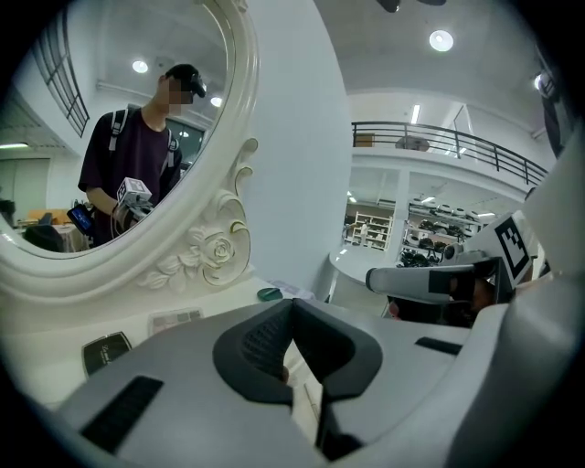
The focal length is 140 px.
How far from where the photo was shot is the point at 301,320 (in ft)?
0.293

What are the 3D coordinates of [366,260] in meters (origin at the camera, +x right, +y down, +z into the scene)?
(0.668, 0.244, 1.123)

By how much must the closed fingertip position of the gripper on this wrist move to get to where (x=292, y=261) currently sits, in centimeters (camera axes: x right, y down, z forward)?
(0.0, 7.7, 49.4)

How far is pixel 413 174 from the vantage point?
2447mm

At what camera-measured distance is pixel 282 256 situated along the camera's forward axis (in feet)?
1.721

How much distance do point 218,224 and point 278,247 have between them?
270 millimetres

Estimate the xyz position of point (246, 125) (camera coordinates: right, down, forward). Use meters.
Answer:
(-0.087, -0.208, 0.224)

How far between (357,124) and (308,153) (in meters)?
3.964

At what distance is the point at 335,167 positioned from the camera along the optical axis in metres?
0.941

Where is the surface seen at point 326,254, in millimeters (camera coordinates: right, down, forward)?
(291, 182, 1110)

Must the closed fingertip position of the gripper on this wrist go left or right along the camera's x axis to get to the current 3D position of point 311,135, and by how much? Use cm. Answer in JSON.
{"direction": "right", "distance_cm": 7.9}

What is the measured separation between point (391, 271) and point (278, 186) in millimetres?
384

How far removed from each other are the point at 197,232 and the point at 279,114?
1.282ft

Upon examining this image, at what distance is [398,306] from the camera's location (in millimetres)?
119

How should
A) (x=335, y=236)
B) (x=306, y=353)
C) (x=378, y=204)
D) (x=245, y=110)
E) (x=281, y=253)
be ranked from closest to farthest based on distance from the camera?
(x=306, y=353), (x=245, y=110), (x=281, y=253), (x=335, y=236), (x=378, y=204)

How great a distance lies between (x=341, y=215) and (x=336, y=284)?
748mm

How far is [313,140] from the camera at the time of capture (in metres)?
0.552

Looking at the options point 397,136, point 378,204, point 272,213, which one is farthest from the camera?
point 378,204

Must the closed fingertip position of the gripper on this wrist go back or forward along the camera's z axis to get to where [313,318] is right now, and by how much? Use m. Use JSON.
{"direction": "back", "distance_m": 0.031}

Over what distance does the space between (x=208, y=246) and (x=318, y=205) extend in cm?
63.7

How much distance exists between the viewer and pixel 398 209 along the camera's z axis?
8.746 ft

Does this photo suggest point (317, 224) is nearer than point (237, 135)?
No

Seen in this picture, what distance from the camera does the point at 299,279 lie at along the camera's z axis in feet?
2.334

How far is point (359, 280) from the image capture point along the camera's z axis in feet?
2.284

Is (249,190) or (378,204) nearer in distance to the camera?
(249,190)

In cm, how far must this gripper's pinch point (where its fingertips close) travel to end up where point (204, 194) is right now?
20.3

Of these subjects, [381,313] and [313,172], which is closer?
[313,172]
